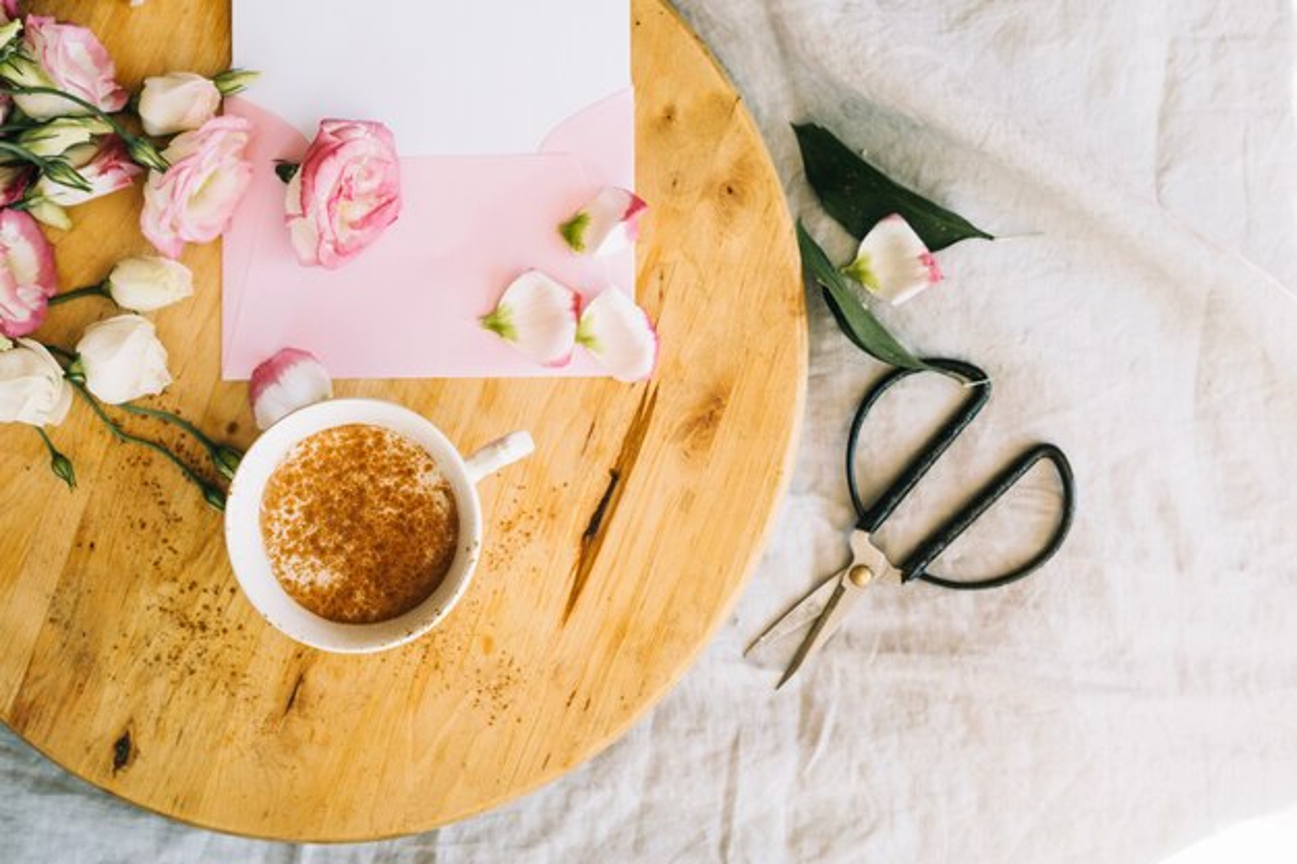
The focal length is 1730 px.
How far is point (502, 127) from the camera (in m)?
0.675
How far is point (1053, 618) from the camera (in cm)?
76.5
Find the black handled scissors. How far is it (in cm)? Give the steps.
Location: (931, 548)
Edge pixels: (782, 680), (1051, 444)
Span in the image = sqrt((1051 - 782)^2 + (680 - 444)^2) = 358 px
Real span ≈ 15.3 cm
Distance = focal length * real span / span in the image = 1730 * 15.3 / 358 = 73.9 cm
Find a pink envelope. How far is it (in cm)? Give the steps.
Location: (425, 257)
Edge pixels: (226, 315), (632, 187)
Span in the image = sqrt((632 - 226)^2 + (315 - 187)^2) = 426 px
Real span ≈ 16.6 cm
Distance = focal length * real span / span in the image = 1730 * 16.6 / 426 = 67.4 cm
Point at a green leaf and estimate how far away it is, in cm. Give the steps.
Location: (873, 193)
Edge pixels: (798, 144), (993, 239)
Span in the image = sqrt((993 - 798)^2 + (239 - 144)^2) = 217 px
Real span ≈ 9.2 cm
Distance = focal length * real span / span in the image = 1730 * 9.2 / 217 = 73.3 cm
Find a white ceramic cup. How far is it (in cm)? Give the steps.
Location: (255, 545)
Edge pixels: (237, 577), (533, 444)
Span in the image = sqrt((533 - 237)^2 + (577 - 444)^2) = 325 px
Real span ≈ 12.0 cm
Distance = focal length * real span / span in the image = 1730 * 12.0 / 325 = 63.9 cm
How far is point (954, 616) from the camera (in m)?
0.771
